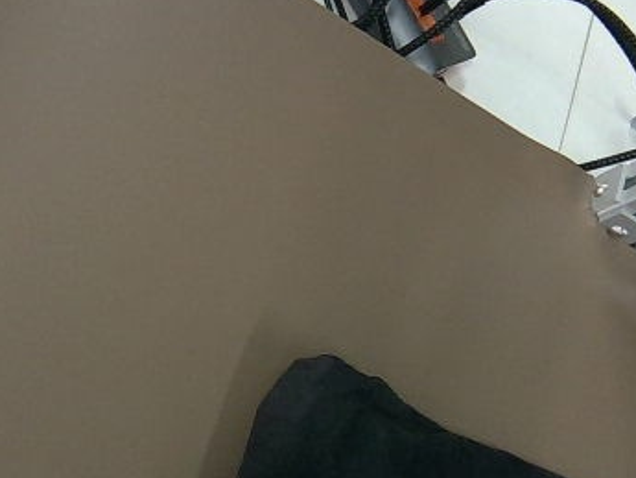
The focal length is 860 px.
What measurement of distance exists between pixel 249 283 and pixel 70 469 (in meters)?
0.111

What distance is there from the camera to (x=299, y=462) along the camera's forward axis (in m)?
0.368

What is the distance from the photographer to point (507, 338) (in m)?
0.438

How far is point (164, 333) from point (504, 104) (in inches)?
12.92

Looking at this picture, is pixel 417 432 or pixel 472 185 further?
pixel 472 185

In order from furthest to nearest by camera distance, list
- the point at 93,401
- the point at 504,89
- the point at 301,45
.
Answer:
the point at 504,89 → the point at 301,45 → the point at 93,401

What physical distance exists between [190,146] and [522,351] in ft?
0.646

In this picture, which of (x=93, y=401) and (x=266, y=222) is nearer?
(x=93, y=401)

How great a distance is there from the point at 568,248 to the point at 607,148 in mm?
186

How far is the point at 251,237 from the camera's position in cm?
39.4

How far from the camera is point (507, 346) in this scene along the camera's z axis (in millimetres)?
436

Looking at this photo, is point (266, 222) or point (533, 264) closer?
point (266, 222)

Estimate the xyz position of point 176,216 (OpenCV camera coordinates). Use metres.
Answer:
(-0.063, -0.010, 0.380)

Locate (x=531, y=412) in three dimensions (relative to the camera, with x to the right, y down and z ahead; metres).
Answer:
(0.108, 0.088, 0.431)

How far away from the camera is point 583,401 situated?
1.465 feet

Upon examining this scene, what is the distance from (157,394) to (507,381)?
7.11 inches

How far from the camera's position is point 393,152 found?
44.2 cm

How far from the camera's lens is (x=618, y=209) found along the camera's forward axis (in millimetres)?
468

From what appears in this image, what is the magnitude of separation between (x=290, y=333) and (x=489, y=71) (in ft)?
0.962

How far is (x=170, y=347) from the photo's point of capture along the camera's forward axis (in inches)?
14.20

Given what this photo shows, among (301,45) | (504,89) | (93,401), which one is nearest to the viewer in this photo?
(93,401)

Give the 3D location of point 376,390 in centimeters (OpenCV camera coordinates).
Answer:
(2.7, 7.0, 39.4)

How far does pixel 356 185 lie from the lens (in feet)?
1.400
